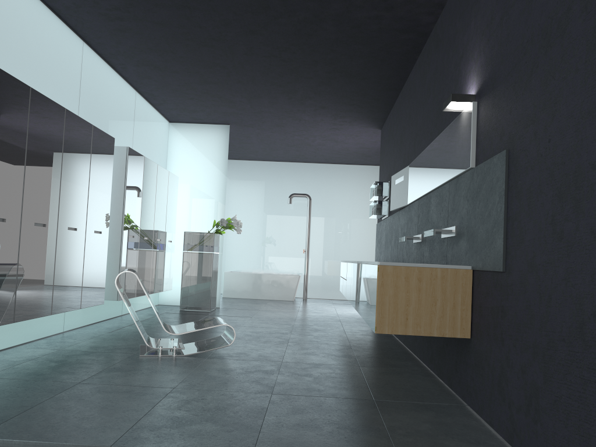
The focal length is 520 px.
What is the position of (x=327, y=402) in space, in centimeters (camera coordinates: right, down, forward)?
(22, 127, 391)

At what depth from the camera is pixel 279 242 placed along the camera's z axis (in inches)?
565

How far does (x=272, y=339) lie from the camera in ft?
22.4

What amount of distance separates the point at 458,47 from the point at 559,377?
3287mm

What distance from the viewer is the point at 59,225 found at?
5.51 meters

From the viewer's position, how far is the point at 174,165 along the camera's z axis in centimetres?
1066

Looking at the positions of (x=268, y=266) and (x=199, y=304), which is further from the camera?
(x=268, y=266)

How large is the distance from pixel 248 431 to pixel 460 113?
3216 millimetres

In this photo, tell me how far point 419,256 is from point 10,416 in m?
4.32

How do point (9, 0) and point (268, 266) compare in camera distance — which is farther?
point (268, 266)

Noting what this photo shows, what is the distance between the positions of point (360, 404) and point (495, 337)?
3.67 ft

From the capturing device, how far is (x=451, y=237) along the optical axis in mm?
4639

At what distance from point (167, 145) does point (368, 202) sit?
599 centimetres

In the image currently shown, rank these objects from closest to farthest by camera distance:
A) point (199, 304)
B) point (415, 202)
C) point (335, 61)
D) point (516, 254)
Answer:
point (516, 254), point (415, 202), point (335, 61), point (199, 304)

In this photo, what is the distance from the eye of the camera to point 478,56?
4154 millimetres

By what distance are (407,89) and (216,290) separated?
5.32 meters

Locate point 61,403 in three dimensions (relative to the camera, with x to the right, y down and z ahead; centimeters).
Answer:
(-163, 117, 356)

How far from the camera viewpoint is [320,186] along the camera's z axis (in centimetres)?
1440

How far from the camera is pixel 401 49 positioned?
655 cm

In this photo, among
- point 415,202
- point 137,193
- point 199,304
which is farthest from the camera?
point 199,304

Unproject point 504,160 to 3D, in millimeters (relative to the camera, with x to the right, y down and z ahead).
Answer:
(1361, -485, 3393)

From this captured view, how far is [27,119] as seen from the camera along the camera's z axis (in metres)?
4.83

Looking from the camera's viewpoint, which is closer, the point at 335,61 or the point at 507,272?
the point at 507,272
